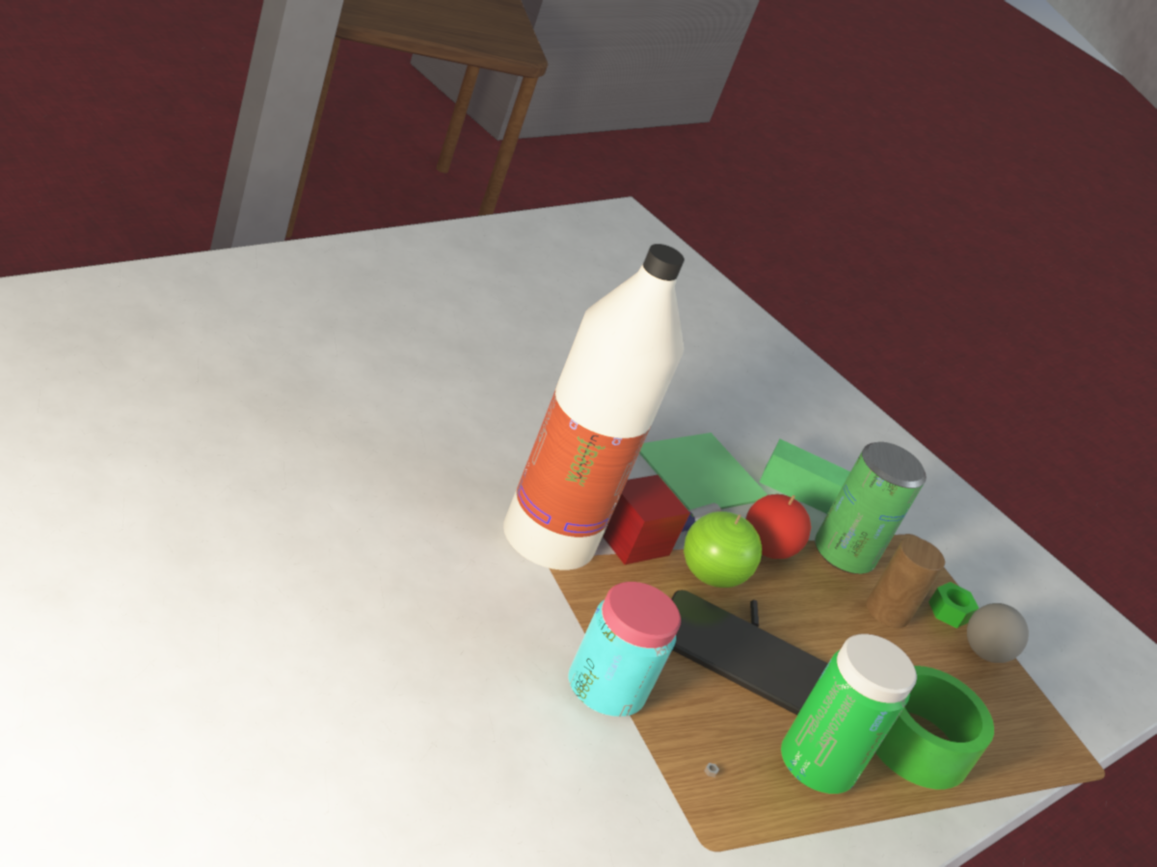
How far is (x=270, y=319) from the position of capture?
5.061 feet

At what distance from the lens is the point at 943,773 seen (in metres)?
1.303

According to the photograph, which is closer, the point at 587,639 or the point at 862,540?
the point at 587,639

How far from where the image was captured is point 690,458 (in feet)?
5.191

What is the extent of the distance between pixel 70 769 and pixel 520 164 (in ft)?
8.816

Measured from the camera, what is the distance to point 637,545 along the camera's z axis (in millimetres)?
1408

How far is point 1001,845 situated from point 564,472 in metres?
1.333

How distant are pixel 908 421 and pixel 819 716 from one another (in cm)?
207.9

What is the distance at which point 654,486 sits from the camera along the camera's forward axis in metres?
1.434

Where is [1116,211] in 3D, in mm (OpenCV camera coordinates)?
(1601, -662, 4609)

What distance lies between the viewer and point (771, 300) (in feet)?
11.369

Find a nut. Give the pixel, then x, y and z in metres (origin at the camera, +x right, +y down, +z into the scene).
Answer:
(953,604), at (0.363, 0.166, 1.498)

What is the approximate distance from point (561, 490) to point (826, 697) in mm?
286

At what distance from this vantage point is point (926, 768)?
1301 mm

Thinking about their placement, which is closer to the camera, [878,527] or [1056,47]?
[878,527]

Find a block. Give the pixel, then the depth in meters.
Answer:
[803,476], 1.574 meters

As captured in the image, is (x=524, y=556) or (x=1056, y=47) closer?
(x=524, y=556)

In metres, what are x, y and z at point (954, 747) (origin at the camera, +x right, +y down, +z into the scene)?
(0.313, 0.262, 1.291)

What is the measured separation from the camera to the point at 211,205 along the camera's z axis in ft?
9.924
